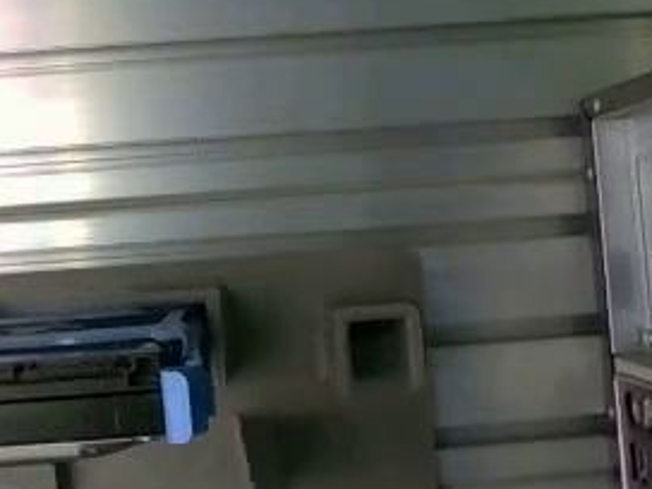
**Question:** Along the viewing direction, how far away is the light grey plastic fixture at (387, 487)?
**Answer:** 37.7 cm

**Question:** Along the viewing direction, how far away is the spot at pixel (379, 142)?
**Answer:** 38.2 cm

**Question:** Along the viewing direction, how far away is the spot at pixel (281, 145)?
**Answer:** 37.7 cm

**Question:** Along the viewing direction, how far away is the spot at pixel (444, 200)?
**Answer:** 38.5 cm

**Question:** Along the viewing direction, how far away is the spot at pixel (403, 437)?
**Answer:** 37.7 cm

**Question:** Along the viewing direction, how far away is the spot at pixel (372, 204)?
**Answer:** 38.2 cm

